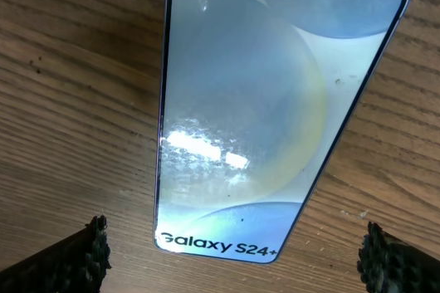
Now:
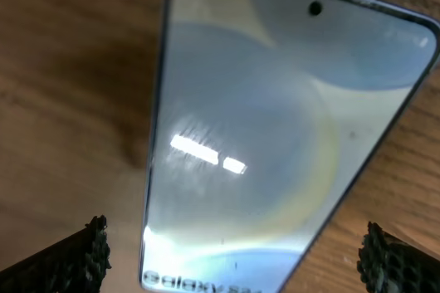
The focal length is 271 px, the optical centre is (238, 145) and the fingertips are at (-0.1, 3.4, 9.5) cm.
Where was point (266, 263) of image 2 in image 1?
[270, 216]
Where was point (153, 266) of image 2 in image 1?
[166, 228]
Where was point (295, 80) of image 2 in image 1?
[286, 35]
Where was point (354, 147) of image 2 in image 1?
[340, 94]
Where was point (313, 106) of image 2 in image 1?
[302, 58]
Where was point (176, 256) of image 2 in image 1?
[186, 217]
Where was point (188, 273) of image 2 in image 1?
[199, 232]
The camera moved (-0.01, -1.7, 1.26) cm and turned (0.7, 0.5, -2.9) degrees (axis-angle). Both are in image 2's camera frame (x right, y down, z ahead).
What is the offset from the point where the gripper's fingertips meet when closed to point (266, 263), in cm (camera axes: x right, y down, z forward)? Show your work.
Match in image 1: (270, 216)
Lens distortion: small
Without the rotation = (270, 216) rotated by (-0.7, -0.5, 2.9) degrees = (264, 221)
Parallax in y = 221 − 263 = -42 px
Pixels from centre = 221 − 145 = 76 px
Depth = (focal length × move down − pixels from centre × move ahead) ÷ parallax = (271 × (-1.7) − 76 × 1.26) ÷ (-42) = (-460.7 − 95.76) ÷ (-42) = -556.46 ÷ (-42) = 13.2 cm
Right of the camera = (x − centre x) × depth ÷ focal length = (266 − 238) × 13.2 ÷ 271 = 1.4 cm
Down from the camera = (y − centre y) × depth ÷ focal length = (263 − 145) × 13.2 ÷ 271 = 5.7 cm
From the fingertips = (right, down, depth) − fingertips = (1.4, 5.7, 13.2) − (-0.1, 3.4, 9.5) = (1.5, 2.3, 3.7) cm
Between the fingers? no
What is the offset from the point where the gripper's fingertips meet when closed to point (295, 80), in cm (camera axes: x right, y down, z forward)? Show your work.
Match in image 1: (286, 35)
Lens distortion: small
Without the rotation = (286, 35) rotated by (-0.7, -0.5, 2.9) degrees = (289, 41)
Parallax in y = 41 − 80 = -39 px
Pixels from centre = 41 − 145 = -104 px
Depth = (focal length × move down − pixels from centre × move ahead) ÷ parallax = (271 × (-1.7) − (-104) × 1.26) ÷ (-39) = (-460.7 − (-131.04)) ÷ (-39) = -329.66 ÷ (-39) = 8.5 cm
Right of the camera = (x − centre x) × depth ÷ focal length = (295 − 238) × 8.5 ÷ 271 = 1.8 cm
Down from the camera = (y − centre y) × depth ÷ focal length = (80 − 145) × 8.5 ÷ 271 = -2.0 cm
From the fingertips = (right, down, depth) − fingertips = (1.8, -2.0, 8.5) − (-0.1, 3.4, 9.5) = (1.9, -5.4, -1.0) cm
Between the fingers? no
